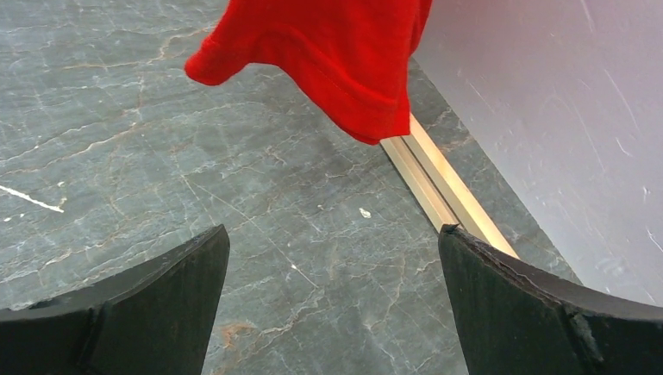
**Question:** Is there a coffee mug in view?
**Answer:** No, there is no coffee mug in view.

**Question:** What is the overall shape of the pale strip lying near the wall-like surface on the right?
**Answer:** Long, straight and narrow

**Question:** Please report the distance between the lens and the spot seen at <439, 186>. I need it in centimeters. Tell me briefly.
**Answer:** Estimated at 27.7 centimeters.

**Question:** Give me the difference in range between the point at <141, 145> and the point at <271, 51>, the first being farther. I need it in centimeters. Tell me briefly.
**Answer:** Something like 11.2 centimeters.

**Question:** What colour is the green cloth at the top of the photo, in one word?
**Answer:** Red

